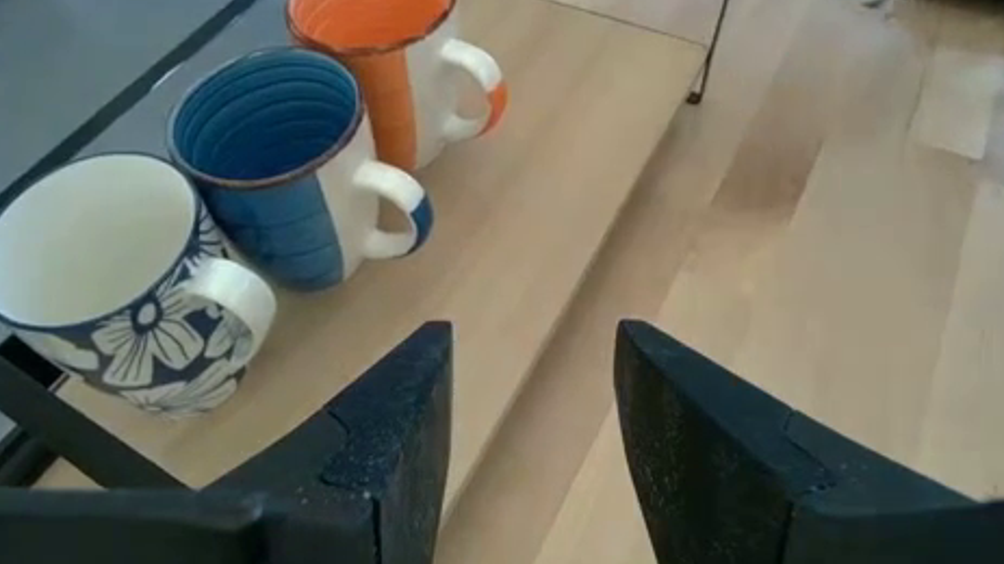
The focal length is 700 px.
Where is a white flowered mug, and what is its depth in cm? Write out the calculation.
Location: (109, 278)
Edge pixels: (21, 196), (245, 364)
Span in pixels = √((245 − 21)² + (364 − 196)²) = 280 px
Real span ≈ 11.5 cm
Distance from the camera = focal length × real span / span in pixels = 700 × 11.5 / 280 = 28.8 cm
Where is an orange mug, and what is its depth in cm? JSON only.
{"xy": [369, 3], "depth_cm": 38.2}
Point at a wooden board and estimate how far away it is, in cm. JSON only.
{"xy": [530, 187], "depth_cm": 40.6}
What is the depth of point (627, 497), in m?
0.340
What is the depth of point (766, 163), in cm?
46.5
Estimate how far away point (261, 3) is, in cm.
203.7
